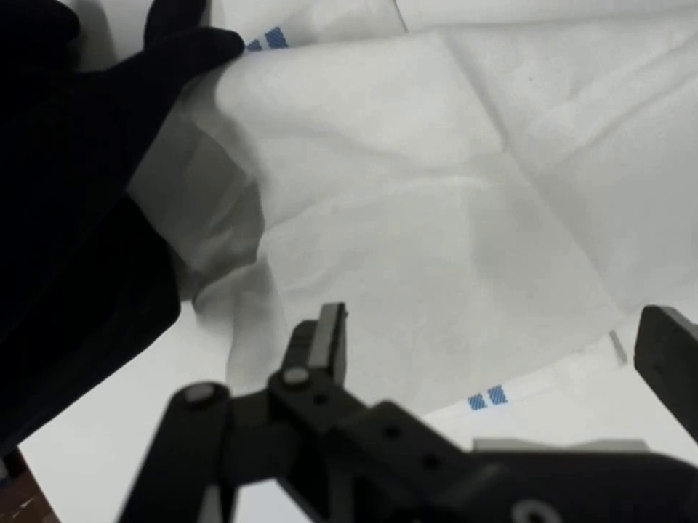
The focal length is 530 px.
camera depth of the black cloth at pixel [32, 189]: 0.212 m.
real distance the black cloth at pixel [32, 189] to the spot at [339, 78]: 0.129 m.
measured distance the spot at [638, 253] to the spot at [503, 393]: 0.114 m.
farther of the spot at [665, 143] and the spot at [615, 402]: The spot at [615, 402].
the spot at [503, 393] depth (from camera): 0.300 m.
